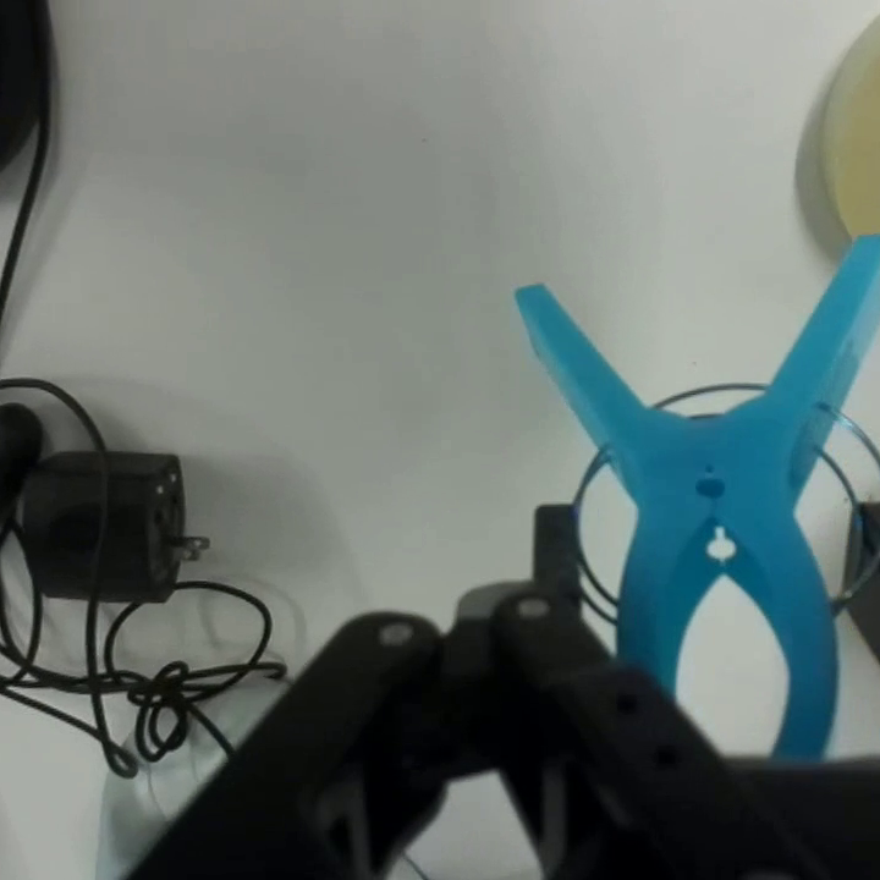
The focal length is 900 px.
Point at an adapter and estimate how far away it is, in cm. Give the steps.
Position in the image: (144, 548)
Opposite edges: (114, 452), (114, 601)
Size in pixels = 601 − 452 = 149 px
Physical size ≈ 6.5 cm
Distance from the camera = focal length × physical size / size in pixels = 900 × 6.5 / 149 = 39.3 cm
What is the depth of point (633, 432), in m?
0.172
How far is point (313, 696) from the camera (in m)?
0.104
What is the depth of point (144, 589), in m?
0.393
